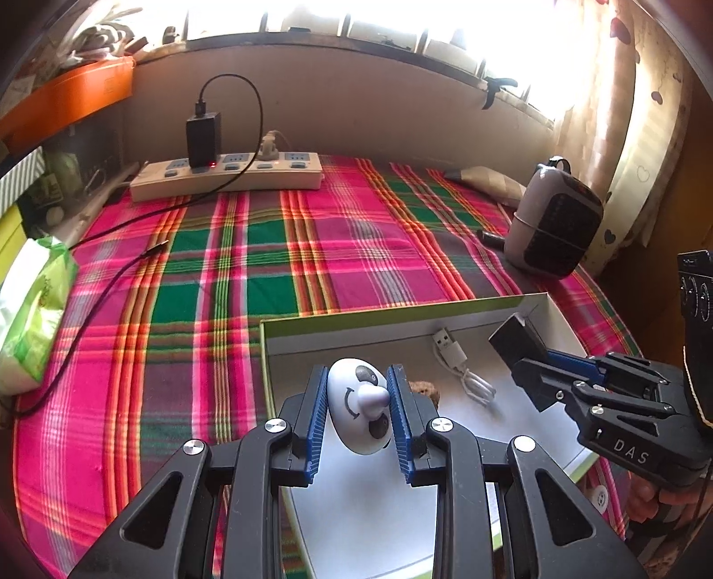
depth at the spot at pixel (x=284, y=122): 38.3 centimeters
the spot at pixel (x=211, y=339) depth estimate: 16.1 centimeters
the spot at pixel (x=374, y=124) distance to camera: 41.8 centimeters
distance between the spot at pixel (x=536, y=300) and the spot at pixel (x=284, y=122): 44.9 centimeters
the spot at pixel (x=210, y=268) camera range: 20.1 centimeters
spatial distance the spot at pixel (x=210, y=268) to the spot at pixel (x=566, y=303): 39.4 centimeters
the spot at pixel (x=174, y=225) observed depth: 23.1 centimeters
further back: the spot at pixel (x=536, y=300) or the spot at pixel (x=566, y=303): The spot at pixel (x=566, y=303)
